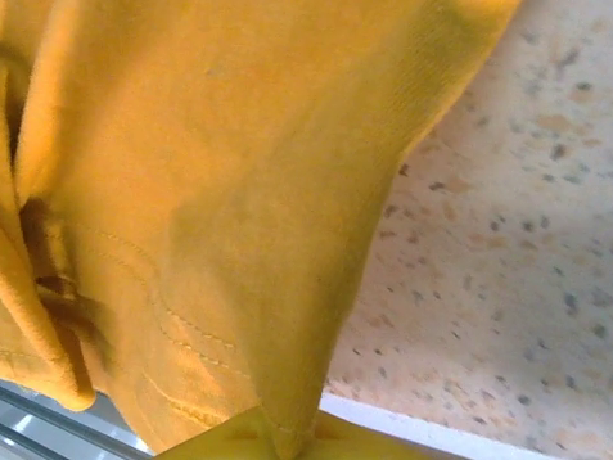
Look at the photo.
closer to viewer the surface at 77,300 vs the surface at 402,49	The surface at 402,49
closer to viewer the surface at 548,400 vs the surface at 531,1	The surface at 531,1
viewer distance to the surface at 510,55	8.2 centimeters
real distance the surface at 315,112 to the surface at 510,55	3.4 centimeters
depth at the surface at 315,112	9.7 centimeters
depth reading for the surface at 528,224	8.9 centimeters
